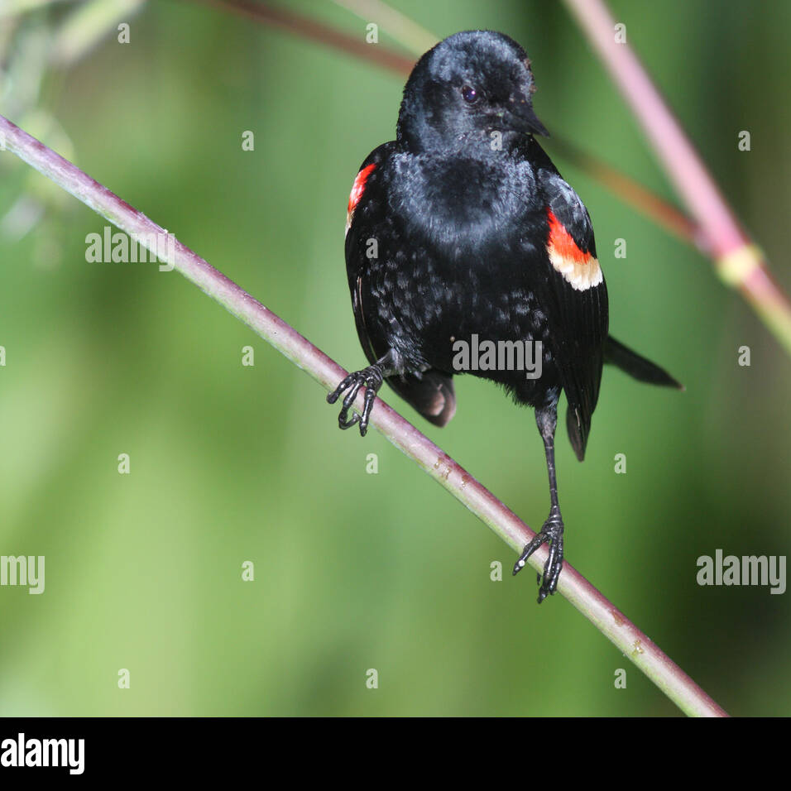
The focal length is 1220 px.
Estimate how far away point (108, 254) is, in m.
0.464
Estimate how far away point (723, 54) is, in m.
0.495
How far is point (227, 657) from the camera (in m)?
0.444
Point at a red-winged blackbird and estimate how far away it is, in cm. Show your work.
Pixel: (479, 258)
Edge pixels: (436, 47), (548, 594)
Span in pixels = sqrt((548 - 436)**2 + (594 - 47)**2) = 558 px
Physical span ~ 16.8 cm
Distance = focal length * physical span / span in pixels = 1220 * 16.8 / 558 = 36.7 cm
